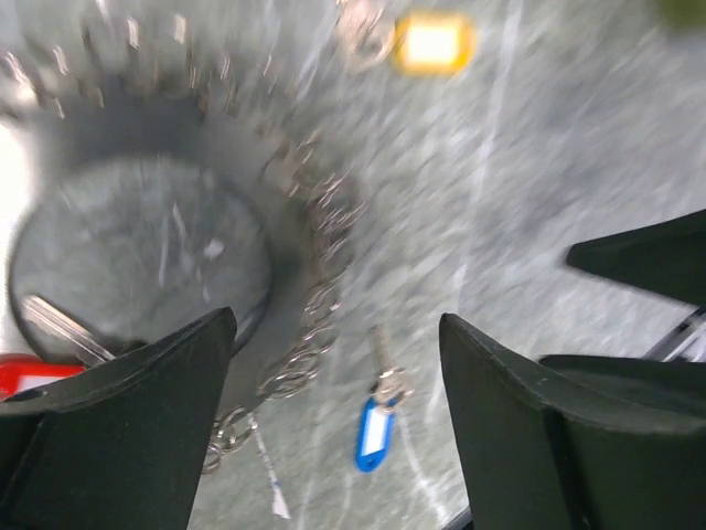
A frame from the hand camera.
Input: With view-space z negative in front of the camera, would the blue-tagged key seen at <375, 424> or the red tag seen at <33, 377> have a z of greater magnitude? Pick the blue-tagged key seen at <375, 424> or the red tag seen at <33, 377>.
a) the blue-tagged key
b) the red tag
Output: a) the blue-tagged key
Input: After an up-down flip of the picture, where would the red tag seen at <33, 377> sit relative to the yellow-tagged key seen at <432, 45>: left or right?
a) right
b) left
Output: b) left
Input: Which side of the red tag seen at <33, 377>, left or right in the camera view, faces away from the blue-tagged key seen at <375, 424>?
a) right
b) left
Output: b) left
